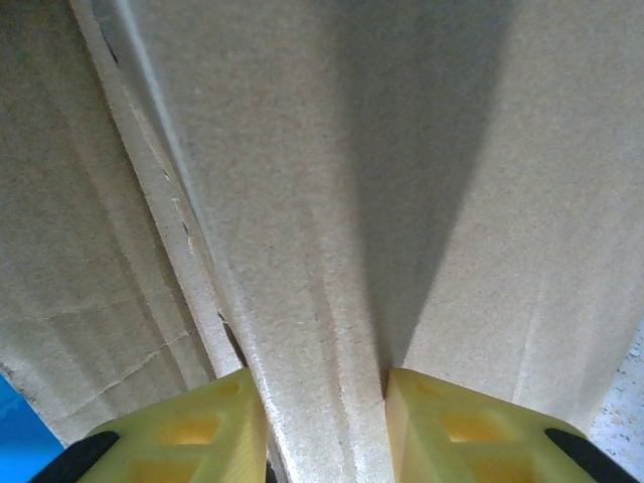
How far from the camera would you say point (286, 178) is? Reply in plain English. Along the camera's viewing axis, point (286, 178) is 6.3 cm out.
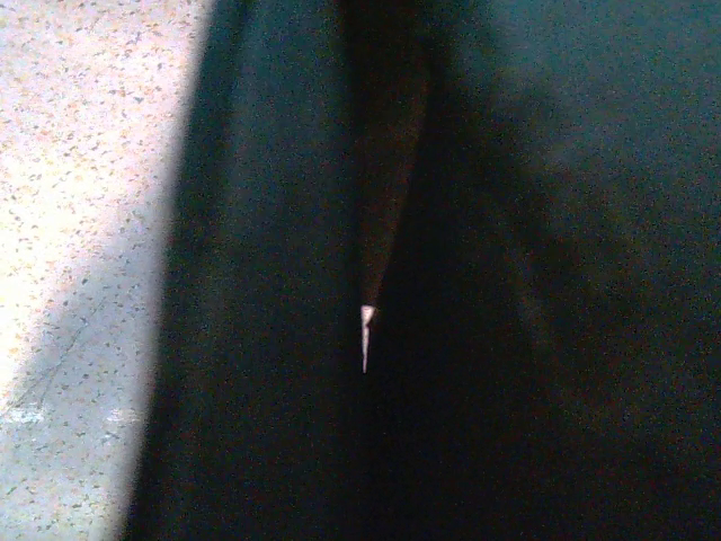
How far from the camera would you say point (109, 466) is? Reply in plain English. Along the camera's viewing axis, point (109, 466) is 32.1 cm out.
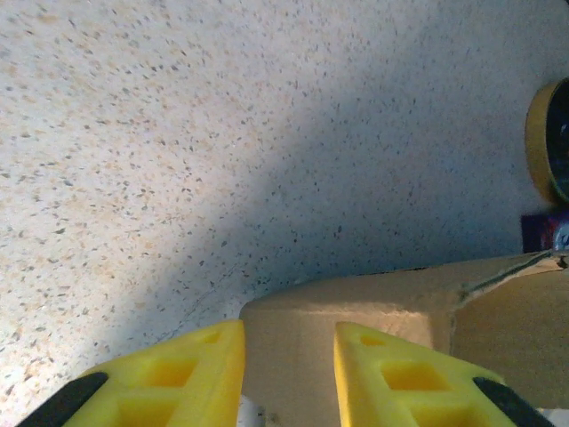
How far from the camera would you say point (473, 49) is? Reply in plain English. Along the camera's viewing axis, point (473, 49) is 35.6 cm out.
